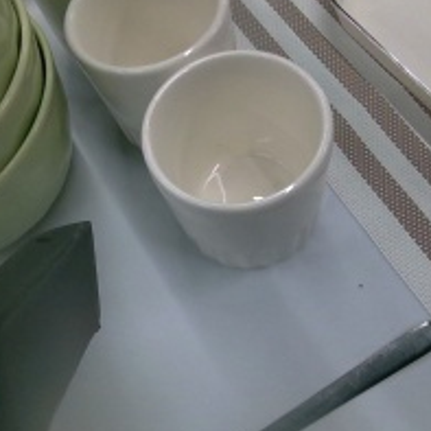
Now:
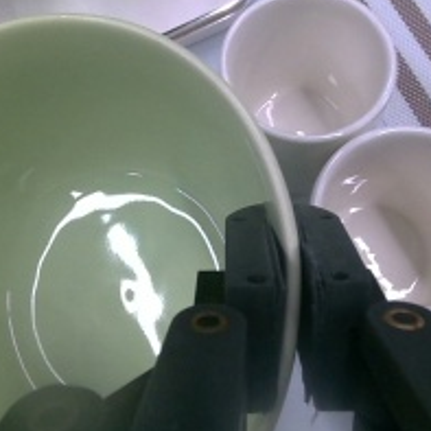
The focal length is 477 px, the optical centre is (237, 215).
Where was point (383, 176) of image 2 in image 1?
[157, 17]
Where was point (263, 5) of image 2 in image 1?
out of view
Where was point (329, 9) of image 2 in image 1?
out of view
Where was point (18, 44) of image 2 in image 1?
out of view
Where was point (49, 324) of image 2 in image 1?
out of view
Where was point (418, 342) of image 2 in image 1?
on the gripper
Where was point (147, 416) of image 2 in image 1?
on the gripper
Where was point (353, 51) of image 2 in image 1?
out of view
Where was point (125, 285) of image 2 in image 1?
out of view
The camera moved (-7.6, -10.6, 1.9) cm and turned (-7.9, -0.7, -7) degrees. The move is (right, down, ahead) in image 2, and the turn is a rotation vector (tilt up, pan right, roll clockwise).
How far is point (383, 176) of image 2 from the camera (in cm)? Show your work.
In image 1: (157, 17)
Lens distortion: small
With the camera's turn undone = (157, 17) rotated by (7.9, 0.7, 7) degrees = (188, -74)
Parallax in y = -74 - 176 = -250 px
Pixels from centre = -74 - 215 = -289 px
Depth = (focal length * move down - pixels from centre * move ahead) / parallax = (477 * (-10.6) - (-289) * 1.9) / (-250) = (-5056.2 - (-549.1)) / (-250) = -4507.1 / (-250) = 18.0 cm
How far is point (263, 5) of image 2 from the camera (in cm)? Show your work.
In image 1: out of view, so can't triangulate
Depth by eye: about 17.6 cm
